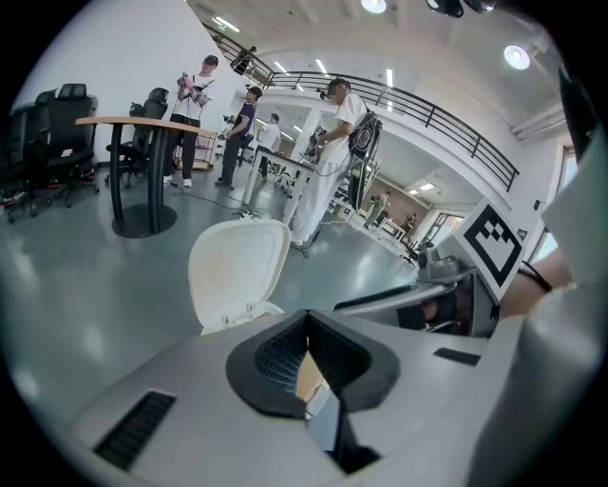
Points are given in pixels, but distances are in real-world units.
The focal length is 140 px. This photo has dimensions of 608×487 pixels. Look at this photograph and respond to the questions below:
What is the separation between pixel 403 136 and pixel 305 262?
3.239 meters

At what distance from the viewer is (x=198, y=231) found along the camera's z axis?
974 mm

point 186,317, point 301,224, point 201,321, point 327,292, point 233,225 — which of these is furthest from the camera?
point 301,224

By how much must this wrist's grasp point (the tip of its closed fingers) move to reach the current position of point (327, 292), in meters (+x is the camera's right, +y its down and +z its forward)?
(0.165, 0.338, 0.975)

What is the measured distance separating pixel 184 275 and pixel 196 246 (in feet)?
2.577

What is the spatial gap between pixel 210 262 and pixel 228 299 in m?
0.111

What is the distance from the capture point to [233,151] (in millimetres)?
1789

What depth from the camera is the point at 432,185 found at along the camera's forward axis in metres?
3.426

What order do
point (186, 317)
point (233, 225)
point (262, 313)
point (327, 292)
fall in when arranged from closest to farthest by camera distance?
point (233, 225)
point (262, 313)
point (186, 317)
point (327, 292)

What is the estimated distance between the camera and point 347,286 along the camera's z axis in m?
1.255

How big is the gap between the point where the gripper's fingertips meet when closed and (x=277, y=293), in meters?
0.822

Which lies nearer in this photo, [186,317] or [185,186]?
[186,317]

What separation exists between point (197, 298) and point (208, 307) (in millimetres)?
44

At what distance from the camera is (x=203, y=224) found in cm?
106.5

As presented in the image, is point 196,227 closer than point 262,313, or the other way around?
point 262,313

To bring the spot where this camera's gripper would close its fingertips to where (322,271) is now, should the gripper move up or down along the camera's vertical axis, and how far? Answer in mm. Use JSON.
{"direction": "down", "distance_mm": 210}

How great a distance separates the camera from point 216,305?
218 mm

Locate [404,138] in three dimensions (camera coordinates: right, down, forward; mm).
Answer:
(2029, -2139, 2215)

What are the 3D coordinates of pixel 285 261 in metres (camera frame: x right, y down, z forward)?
(-0.163, 0.153, 1.169)

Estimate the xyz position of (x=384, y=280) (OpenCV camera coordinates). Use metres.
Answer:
(1.027, 0.488, 1.701)

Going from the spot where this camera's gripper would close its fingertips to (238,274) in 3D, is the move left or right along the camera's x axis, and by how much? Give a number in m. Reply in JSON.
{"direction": "left", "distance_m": 0.122}

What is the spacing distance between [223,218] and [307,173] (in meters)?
0.915

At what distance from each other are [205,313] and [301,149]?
3950 millimetres

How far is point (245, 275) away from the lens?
0.248 metres

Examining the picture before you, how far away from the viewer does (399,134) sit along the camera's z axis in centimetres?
222.4

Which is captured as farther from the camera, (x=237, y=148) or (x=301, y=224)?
(x=237, y=148)

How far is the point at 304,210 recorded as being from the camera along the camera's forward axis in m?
1.249
